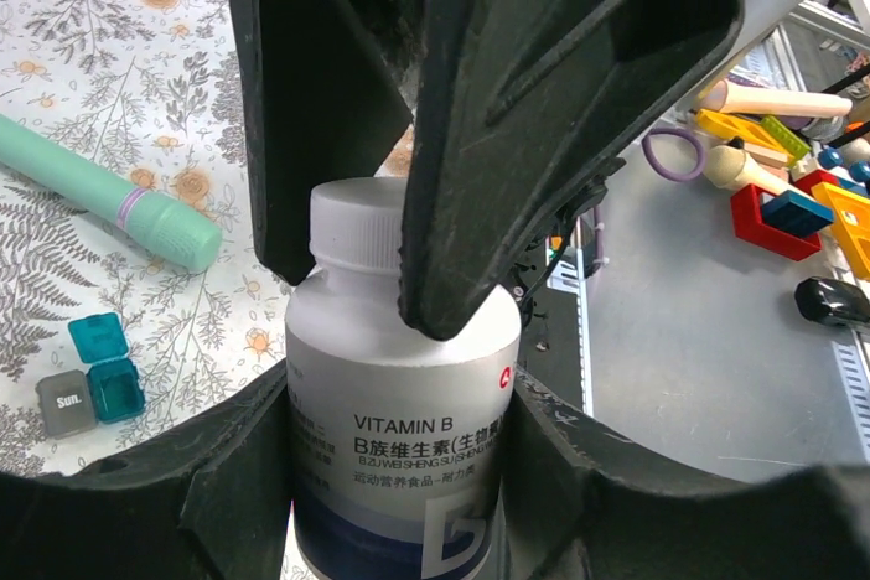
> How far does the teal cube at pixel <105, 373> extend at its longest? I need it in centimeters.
roughly 7.0 centimeters
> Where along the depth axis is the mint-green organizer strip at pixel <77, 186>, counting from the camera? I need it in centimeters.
roughly 39.5 centimeters
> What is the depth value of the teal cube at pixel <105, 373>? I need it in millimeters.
roughly 349 millimeters
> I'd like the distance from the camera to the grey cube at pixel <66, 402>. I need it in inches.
roughly 13.2 inches
